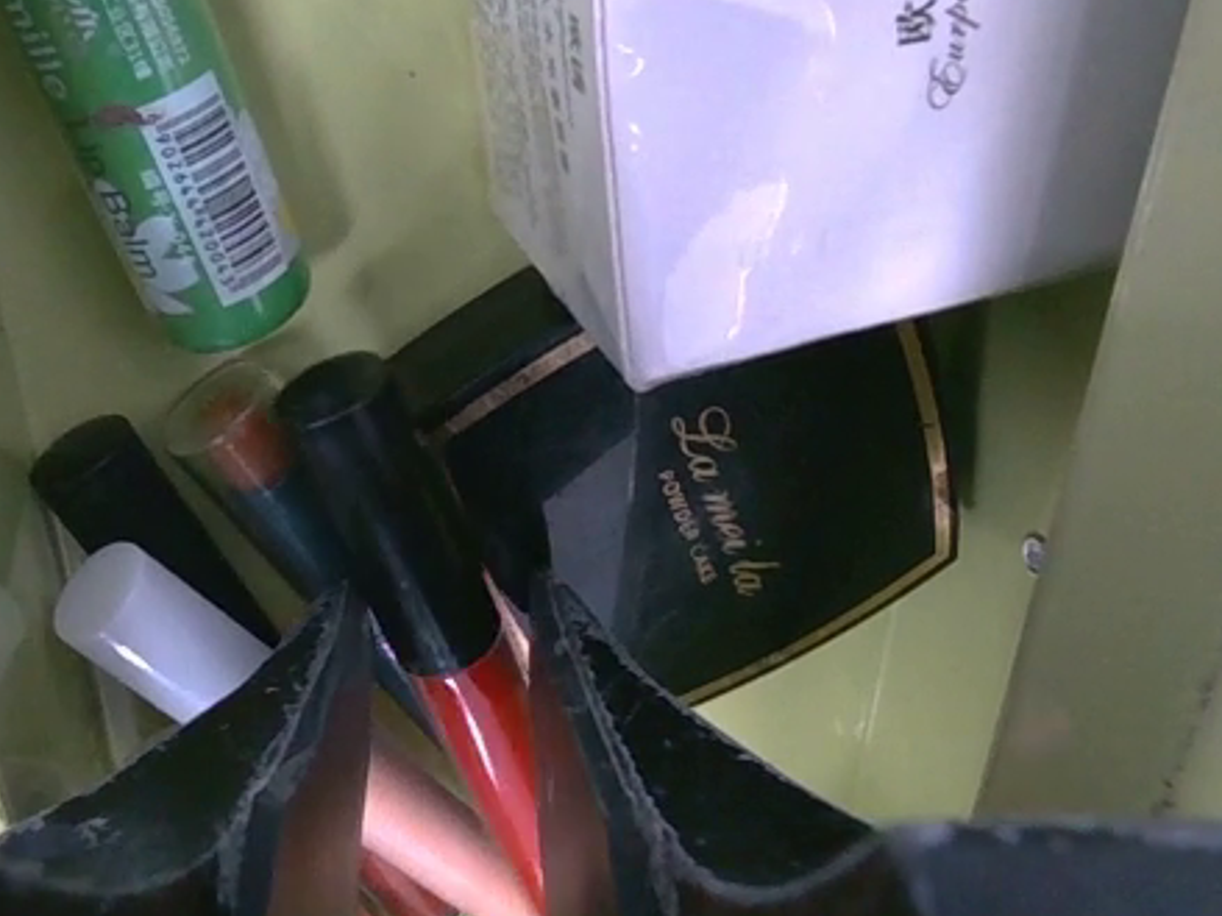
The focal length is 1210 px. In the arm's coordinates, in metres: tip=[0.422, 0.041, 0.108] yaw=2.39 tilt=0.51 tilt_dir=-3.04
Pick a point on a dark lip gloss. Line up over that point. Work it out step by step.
Dark lip gloss: pixel (413, 563)
Spot straight below the gripper: (448, 606)
Gap right in the picture: about -0.006 m
Gap up in the picture: about 0.011 m
Picture right, in the arm's axes = (cos(yaw), sin(yaw)) = (cos(2.39), sin(2.39)) = (-0.731, 0.683)
Picture up, in the arm's axes = (-sin(yaw), cos(yaw)) = (-0.683, -0.731)
Move = gap right * picture right + gap up * picture up = -0.006 * (-0.731, 0.683) + 0.011 * (-0.683, -0.731) = (-0.003, -0.012) m
Goal = tip + move = (0.422, 0.041) + (-0.003, -0.012) = (0.419, 0.029) m
Length of the move = sqrt((-0.003)^2 + (-0.012)^2) = 0.012 m
Lined up before the move (within 0.02 m)? 0.012 < 0.02, so yes
